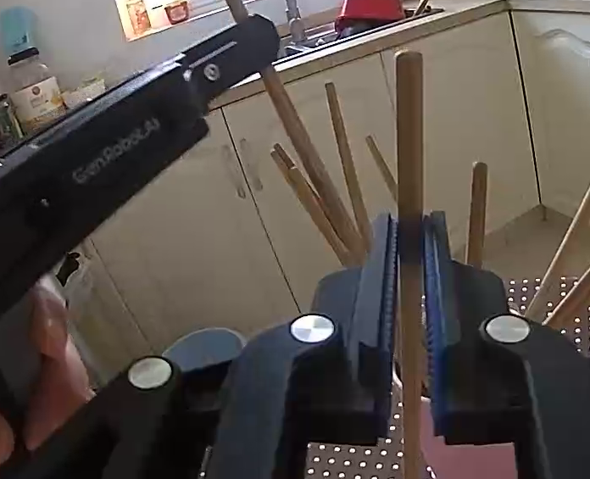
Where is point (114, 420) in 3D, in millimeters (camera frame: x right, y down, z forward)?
(-28, 28, 73)

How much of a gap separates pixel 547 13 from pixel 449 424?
4.576ft

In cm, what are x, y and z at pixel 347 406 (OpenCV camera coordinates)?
(0.7, 2.6, 7.8)

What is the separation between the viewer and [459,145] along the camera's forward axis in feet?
4.677

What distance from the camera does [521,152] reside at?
1483mm

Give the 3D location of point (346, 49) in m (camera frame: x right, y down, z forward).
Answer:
(0.122, -0.470, 1.237)

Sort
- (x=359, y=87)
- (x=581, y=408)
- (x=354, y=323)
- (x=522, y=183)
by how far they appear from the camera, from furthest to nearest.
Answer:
1. (x=522, y=183)
2. (x=359, y=87)
3. (x=354, y=323)
4. (x=581, y=408)

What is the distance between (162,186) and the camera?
1.243 m

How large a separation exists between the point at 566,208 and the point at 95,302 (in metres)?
1.382

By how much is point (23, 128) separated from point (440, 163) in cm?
122.9

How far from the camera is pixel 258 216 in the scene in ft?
4.335

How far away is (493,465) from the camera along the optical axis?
270 millimetres

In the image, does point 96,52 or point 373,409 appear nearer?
point 373,409

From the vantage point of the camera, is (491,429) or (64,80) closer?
(491,429)

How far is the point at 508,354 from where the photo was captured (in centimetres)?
7.7

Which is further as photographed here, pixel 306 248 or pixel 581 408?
pixel 306 248

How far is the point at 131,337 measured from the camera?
1359 millimetres

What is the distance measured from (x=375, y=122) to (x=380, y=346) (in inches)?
51.55

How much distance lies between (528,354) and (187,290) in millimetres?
1328

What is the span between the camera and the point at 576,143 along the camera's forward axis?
1284mm

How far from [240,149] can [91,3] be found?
31.45 inches

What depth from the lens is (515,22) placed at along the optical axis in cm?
129.6

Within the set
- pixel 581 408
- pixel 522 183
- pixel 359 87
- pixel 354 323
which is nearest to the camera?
pixel 581 408
